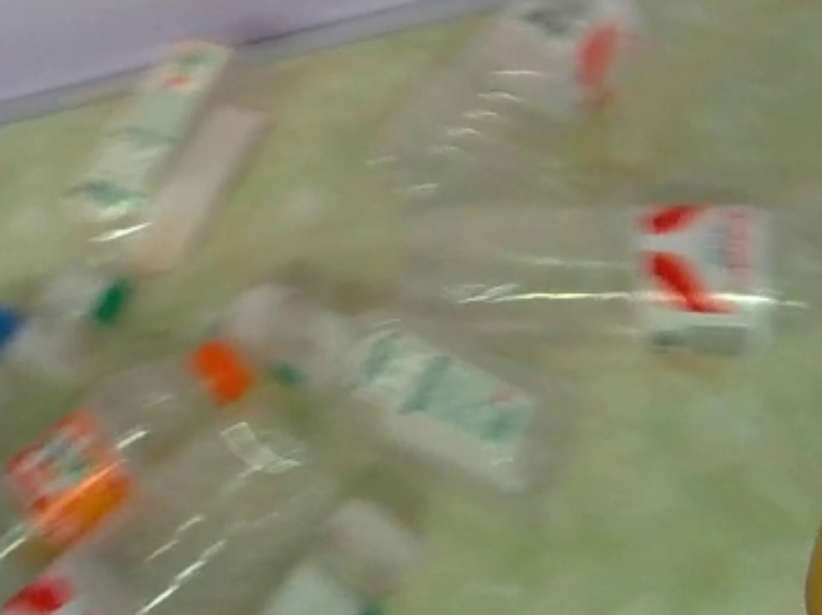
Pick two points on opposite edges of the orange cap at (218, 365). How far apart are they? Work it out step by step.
Actual span ≈ 3.0 cm
Edge pixels: (203, 346), (242, 394)
Span in pixels = sqrt((242 - 203)^2 + (394 - 346)^2) = 62 px
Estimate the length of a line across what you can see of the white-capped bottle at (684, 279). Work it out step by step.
Actual span ≈ 6.1 cm
Edge pixels: (684, 203), (684, 347)
Span in pixels = 347 - 203 = 144 px
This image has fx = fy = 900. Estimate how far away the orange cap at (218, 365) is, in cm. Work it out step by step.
Depth = focal length * actual span / span in pixels = 900 * 3.0 / 62 = 43.5 cm
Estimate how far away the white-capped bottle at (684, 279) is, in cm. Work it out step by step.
Depth = focal length * actual span / span in pixels = 900 * 6.1 / 144 = 38.1 cm
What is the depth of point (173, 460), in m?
0.406
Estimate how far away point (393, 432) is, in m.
0.367
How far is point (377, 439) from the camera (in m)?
0.425
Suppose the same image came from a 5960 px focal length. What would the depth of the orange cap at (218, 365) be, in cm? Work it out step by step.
Depth = focal length * actual span / span in pixels = 5960 * 3.0 / 62 = 288.4 cm
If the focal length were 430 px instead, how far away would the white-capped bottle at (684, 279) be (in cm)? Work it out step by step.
Depth = focal length * actual span / span in pixels = 430 * 6.1 / 144 = 18.2 cm
